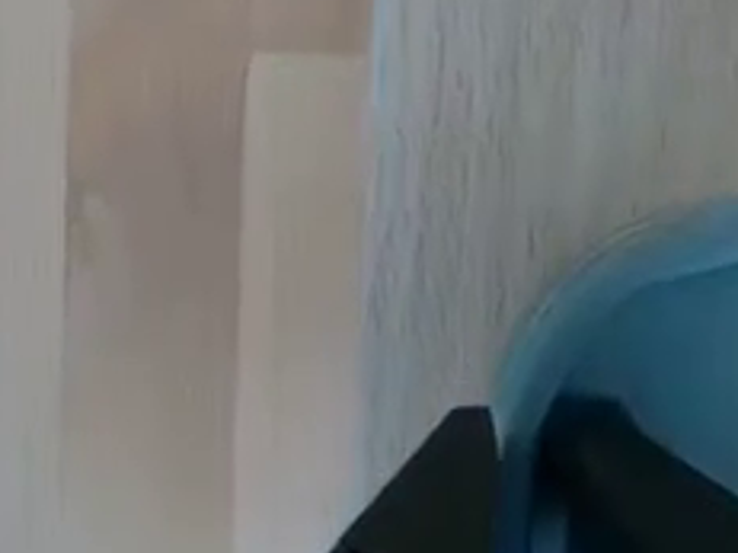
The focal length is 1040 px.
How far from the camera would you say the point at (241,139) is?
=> That's 27.5cm.
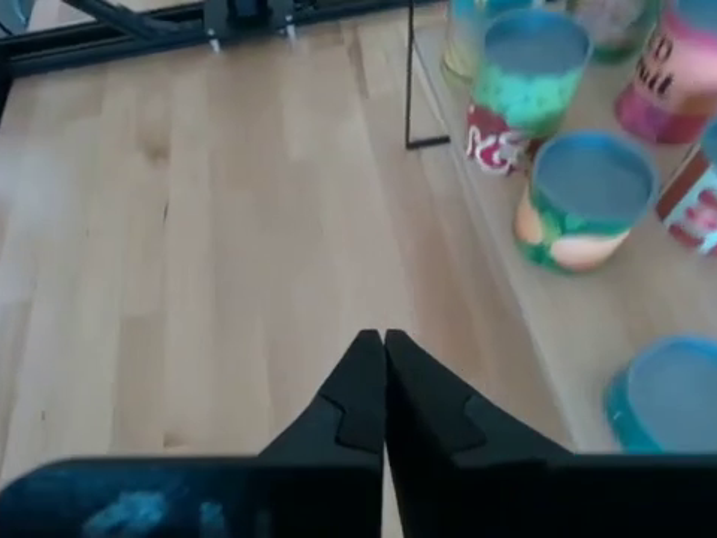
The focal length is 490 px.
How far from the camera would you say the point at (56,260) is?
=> That's 50.3cm.
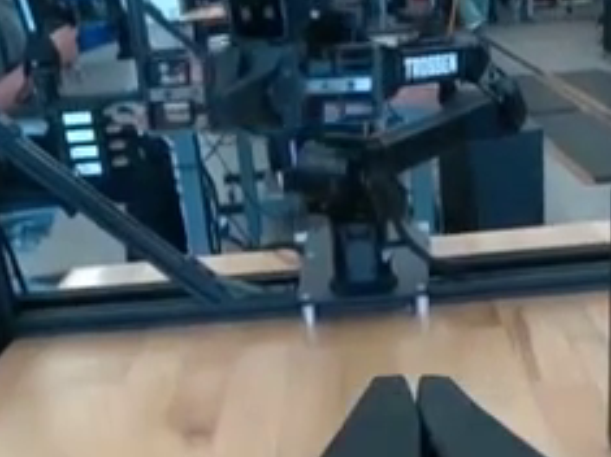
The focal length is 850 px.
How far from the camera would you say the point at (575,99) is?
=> That's 468.8cm.
